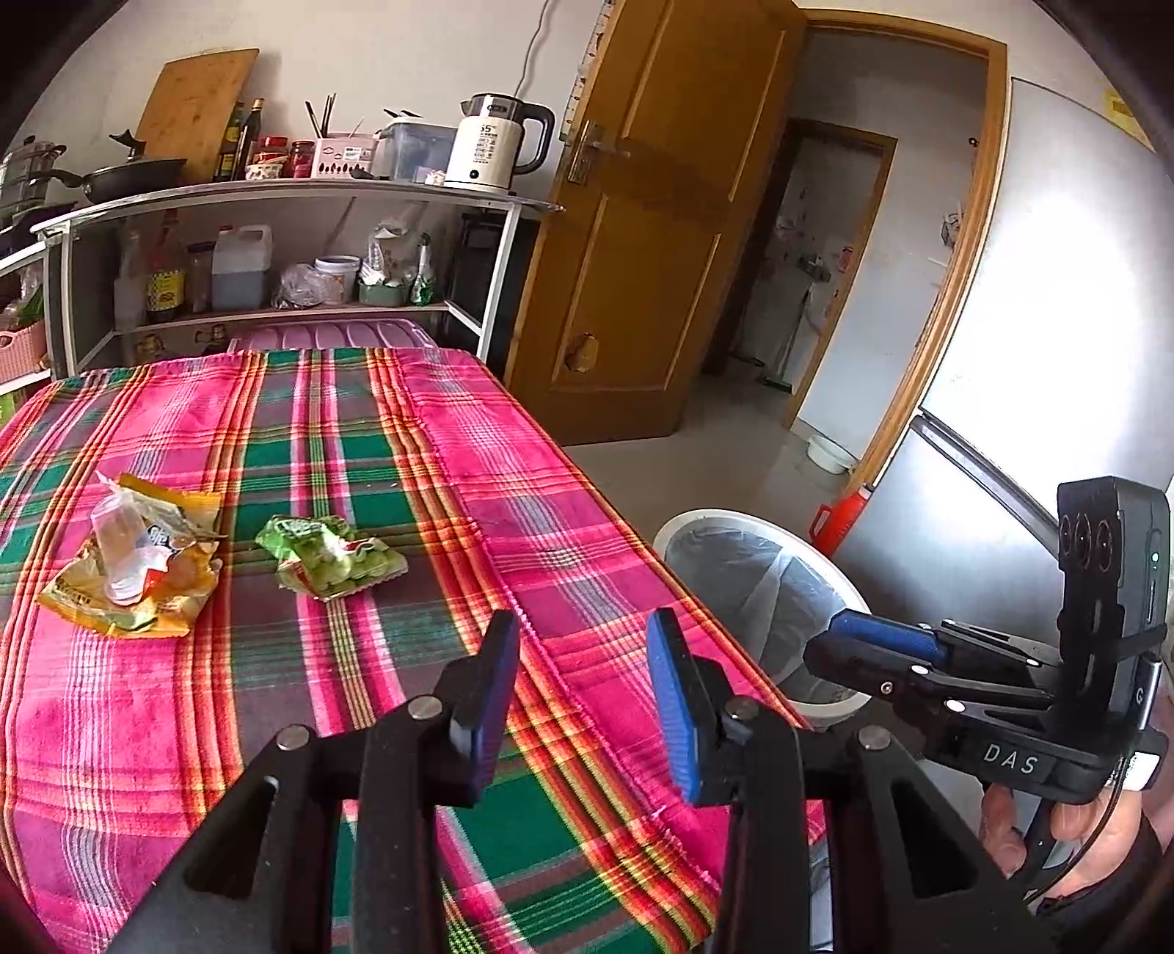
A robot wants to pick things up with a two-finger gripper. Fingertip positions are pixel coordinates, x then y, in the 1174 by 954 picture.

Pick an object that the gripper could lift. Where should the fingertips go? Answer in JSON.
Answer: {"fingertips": [[260, 609], [418, 557]]}

